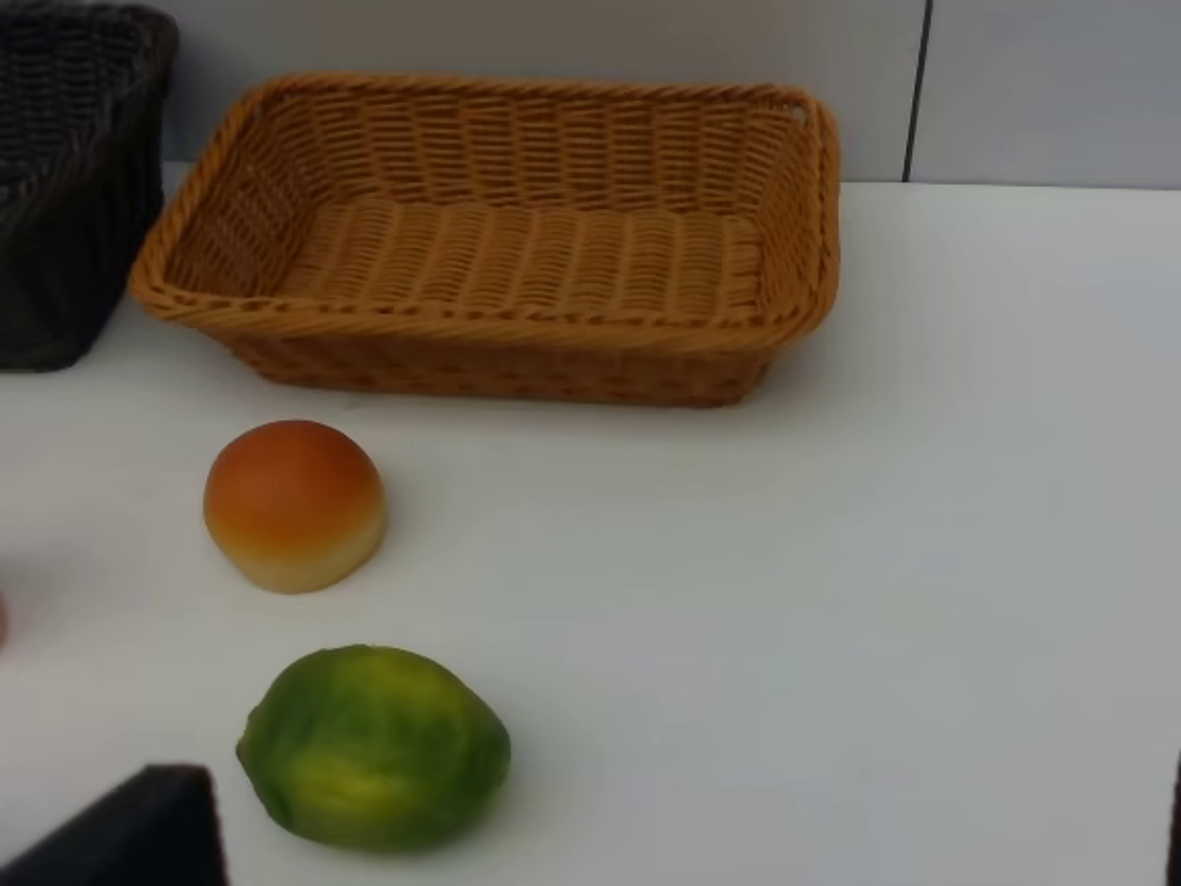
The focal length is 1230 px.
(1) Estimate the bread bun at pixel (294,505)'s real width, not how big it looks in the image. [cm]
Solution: My estimate is 6.8 cm.
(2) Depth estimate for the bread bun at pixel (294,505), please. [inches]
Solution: Roughly 18.1 in.
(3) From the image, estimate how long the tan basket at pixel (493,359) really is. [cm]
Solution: It measures roughly 29.1 cm.
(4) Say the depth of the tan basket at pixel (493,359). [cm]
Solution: 52.4 cm, roughly.
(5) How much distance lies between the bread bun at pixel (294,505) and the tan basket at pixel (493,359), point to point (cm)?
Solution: My estimate is 11.0 cm.
